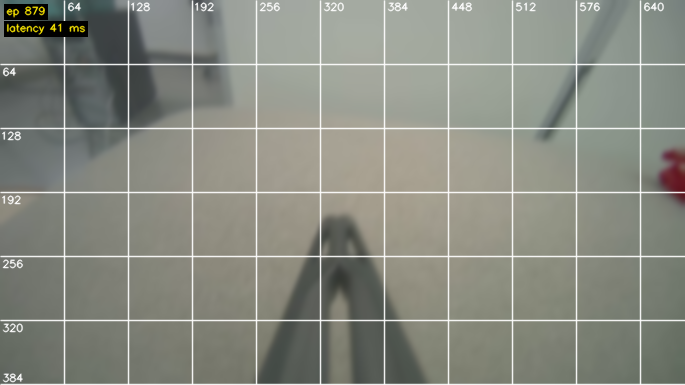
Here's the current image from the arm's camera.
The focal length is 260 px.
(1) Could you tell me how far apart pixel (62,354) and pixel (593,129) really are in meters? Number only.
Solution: 1.167
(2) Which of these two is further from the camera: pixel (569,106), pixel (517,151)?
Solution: pixel (569,106)
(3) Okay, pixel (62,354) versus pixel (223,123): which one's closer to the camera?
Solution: pixel (62,354)
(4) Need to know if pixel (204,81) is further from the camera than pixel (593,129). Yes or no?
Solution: Yes
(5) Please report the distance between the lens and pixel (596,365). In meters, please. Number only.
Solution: 0.180
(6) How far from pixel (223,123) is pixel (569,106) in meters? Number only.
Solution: 0.913
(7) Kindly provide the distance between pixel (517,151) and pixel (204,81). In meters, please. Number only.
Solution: 2.257
